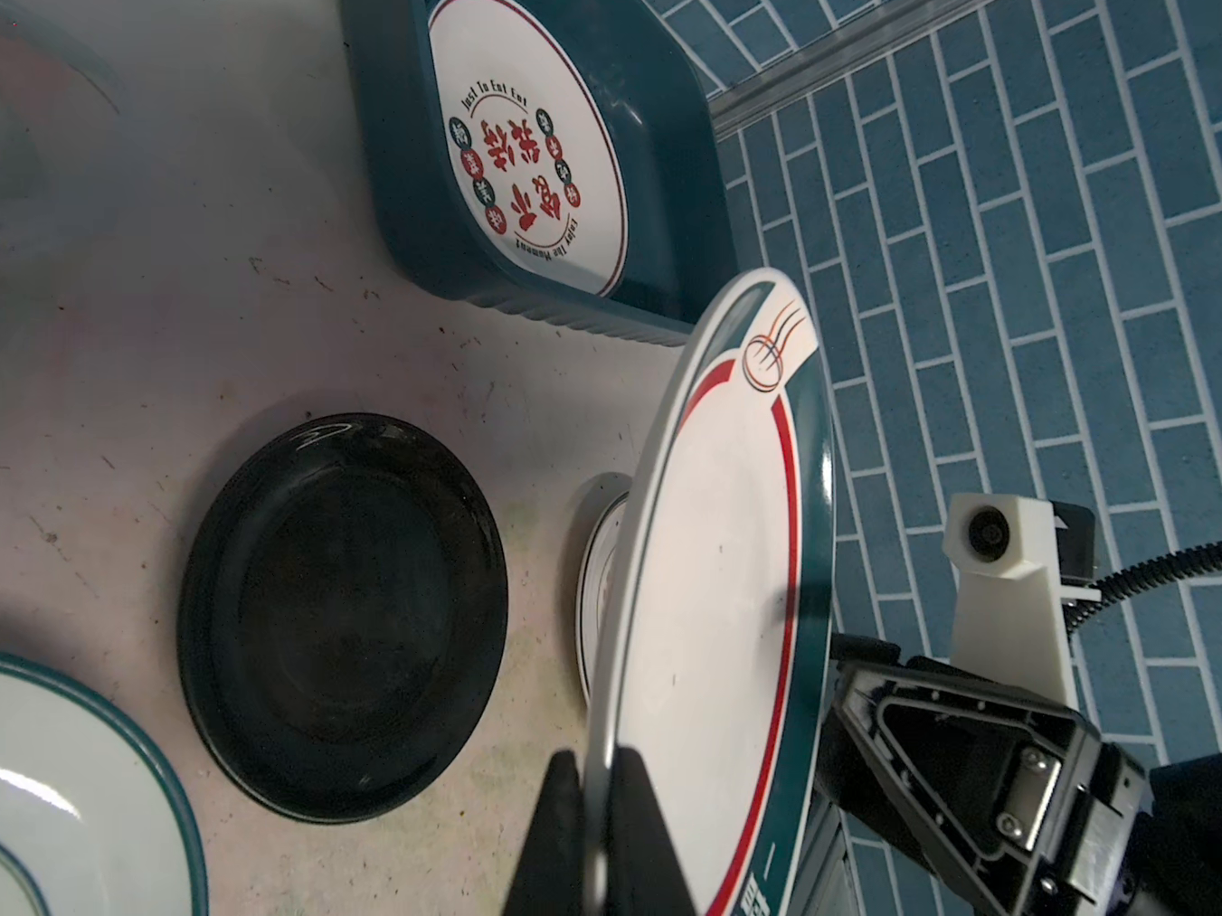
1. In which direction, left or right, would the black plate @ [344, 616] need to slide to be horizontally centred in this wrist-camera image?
right
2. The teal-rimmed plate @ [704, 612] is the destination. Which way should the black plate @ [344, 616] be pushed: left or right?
right
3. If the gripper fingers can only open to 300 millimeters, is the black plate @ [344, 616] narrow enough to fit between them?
yes
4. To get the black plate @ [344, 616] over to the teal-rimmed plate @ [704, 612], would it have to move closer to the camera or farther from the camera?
closer
